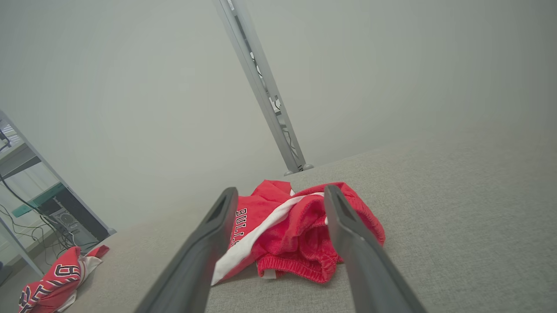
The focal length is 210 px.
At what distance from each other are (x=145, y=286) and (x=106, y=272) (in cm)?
16.0

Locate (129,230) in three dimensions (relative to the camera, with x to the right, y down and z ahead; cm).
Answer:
(-40.6, 15.5, 58.1)

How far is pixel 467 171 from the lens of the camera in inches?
10.55

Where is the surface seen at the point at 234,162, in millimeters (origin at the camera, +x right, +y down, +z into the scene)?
(-156, -40, 769)

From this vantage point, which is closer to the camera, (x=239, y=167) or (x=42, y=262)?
(x=239, y=167)

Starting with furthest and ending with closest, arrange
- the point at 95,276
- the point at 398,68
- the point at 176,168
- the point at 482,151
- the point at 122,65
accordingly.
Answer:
the point at 176,168, the point at 122,65, the point at 398,68, the point at 95,276, the point at 482,151

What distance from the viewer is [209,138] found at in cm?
73.8

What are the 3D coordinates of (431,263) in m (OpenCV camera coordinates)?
(0.138, 0.081, 0.189)

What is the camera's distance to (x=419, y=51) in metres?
0.544

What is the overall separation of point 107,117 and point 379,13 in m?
0.894

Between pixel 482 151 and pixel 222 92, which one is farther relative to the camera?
pixel 222 92

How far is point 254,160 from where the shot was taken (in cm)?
75.7

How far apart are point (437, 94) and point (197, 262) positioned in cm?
74.0

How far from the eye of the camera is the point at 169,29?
0.601 metres

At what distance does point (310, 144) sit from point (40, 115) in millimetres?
986

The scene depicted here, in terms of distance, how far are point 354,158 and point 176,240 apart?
1.246 feet

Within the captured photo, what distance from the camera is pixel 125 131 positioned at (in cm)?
75.4

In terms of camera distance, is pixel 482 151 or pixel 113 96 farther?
pixel 113 96

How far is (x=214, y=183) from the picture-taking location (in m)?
0.817

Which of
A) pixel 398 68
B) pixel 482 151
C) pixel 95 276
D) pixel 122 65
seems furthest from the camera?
pixel 122 65

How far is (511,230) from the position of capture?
7.11 inches

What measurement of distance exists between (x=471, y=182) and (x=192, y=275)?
0.318 m

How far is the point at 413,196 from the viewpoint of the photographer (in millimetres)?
268
